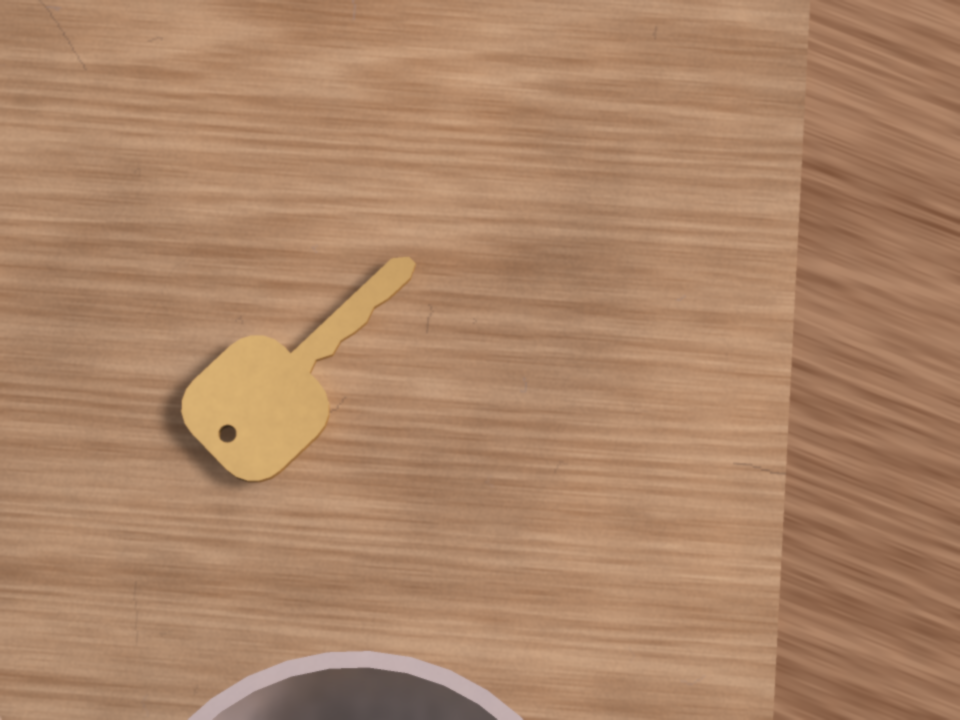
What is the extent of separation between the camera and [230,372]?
1.721 feet

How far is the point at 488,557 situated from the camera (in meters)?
0.52

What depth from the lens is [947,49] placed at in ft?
1.78

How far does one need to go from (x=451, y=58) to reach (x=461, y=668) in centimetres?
13.7

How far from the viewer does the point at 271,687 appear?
0.44m

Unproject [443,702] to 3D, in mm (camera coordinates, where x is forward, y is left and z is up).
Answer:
(454, 7, -65)

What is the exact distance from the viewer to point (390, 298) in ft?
1.74

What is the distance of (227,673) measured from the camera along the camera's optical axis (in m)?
0.52

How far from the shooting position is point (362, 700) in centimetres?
46.8

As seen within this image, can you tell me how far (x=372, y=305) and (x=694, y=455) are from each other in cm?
7.8

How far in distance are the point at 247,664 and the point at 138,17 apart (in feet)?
0.48

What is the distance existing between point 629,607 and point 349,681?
0.291ft

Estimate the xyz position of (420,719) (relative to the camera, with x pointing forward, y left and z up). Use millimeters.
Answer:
(475, 12, -71)

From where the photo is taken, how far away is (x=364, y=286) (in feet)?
1.74

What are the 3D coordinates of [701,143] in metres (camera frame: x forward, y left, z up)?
(0.538, -0.050, 0.049)

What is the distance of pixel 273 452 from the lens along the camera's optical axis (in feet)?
1.71

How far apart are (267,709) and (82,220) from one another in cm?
13.3

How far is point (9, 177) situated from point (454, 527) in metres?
0.13
